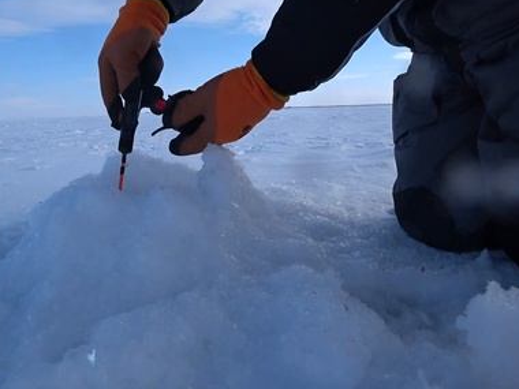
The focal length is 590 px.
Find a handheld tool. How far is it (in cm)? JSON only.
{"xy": [138, 101], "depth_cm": 70.4}
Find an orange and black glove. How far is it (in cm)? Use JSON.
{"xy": [129, 48], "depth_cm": 72.6}
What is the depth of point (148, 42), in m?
0.737
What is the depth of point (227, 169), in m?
0.657
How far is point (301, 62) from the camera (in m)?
0.594
